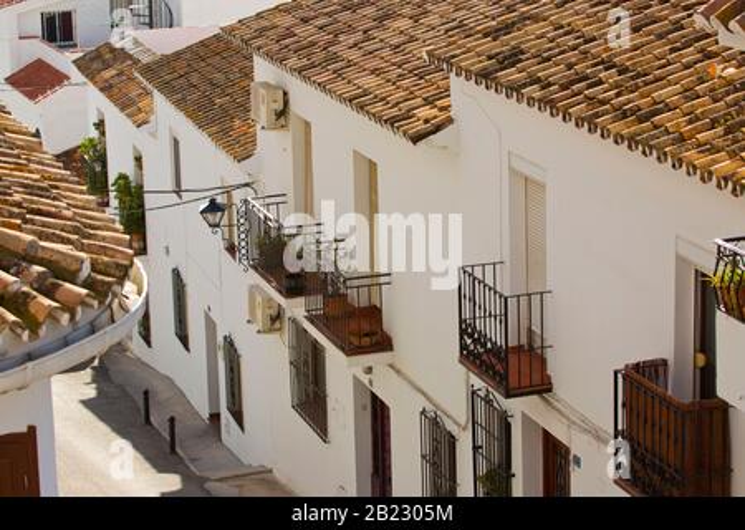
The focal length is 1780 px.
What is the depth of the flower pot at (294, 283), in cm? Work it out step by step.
Edges: (294, 272), (294, 296)
True size ≈ 26.3 cm
Size in the image = 296 - 272 = 24 px
Distance = focal length × true size / size in the image = 1780 × 26.3 / 24 = 1950.6 cm
